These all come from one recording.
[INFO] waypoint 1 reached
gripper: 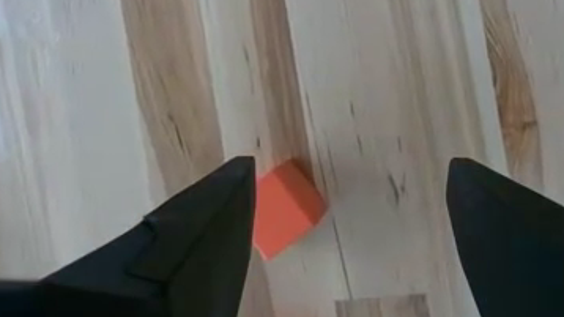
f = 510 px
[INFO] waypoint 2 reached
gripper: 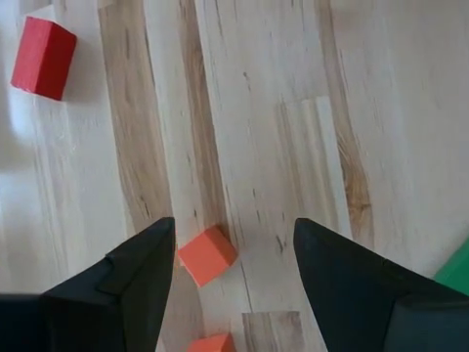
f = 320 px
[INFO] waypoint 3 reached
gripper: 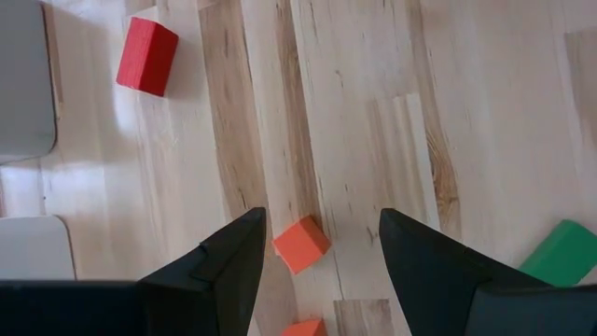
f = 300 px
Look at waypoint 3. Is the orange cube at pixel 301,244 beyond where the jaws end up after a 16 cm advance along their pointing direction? no
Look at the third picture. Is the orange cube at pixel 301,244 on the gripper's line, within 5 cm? no
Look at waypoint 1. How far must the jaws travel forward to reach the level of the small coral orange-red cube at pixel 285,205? Roughly 9.0 cm ahead of the tips.
